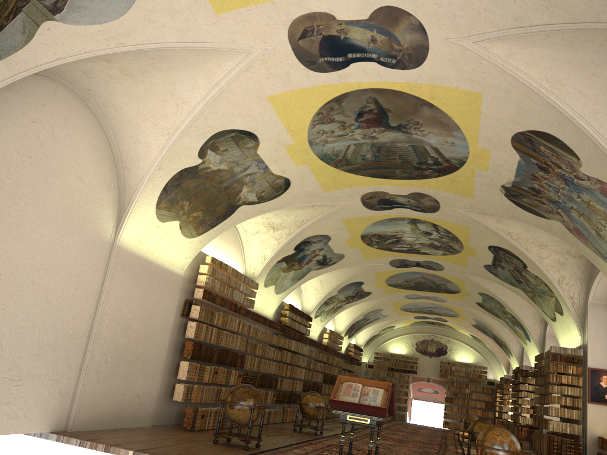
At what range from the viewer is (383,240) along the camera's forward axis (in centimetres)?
2050

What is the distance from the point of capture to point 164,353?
46.4ft

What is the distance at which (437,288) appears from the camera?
27.6 metres

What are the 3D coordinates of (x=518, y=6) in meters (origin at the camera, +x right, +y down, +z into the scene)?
(2.97, -3.20, 7.25)

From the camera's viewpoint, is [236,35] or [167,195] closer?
[236,35]

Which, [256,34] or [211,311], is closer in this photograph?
[256,34]

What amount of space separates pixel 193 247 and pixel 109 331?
12.0ft

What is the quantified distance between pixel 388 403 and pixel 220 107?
7.29 metres

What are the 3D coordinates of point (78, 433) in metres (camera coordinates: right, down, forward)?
(-4.59, 4.00, 10.73)

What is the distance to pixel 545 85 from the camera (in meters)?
8.57

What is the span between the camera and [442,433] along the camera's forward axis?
1218 inches

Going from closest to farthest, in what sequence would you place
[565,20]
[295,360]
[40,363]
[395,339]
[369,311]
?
1. [565,20]
2. [40,363]
3. [295,360]
4. [369,311]
5. [395,339]

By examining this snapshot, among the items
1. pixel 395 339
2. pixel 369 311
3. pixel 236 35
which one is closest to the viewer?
pixel 236 35

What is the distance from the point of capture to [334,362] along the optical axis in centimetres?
3126

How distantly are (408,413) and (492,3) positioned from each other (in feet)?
126

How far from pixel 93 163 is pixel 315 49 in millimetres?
5249

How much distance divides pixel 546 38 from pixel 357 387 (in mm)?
7890

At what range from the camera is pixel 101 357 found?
1163 cm

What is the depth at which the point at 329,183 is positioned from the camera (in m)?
15.1

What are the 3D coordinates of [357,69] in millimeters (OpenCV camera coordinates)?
(1028, -3192, 9958)

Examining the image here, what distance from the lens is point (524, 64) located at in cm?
841

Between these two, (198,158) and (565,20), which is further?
(198,158)

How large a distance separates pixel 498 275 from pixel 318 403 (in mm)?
8375
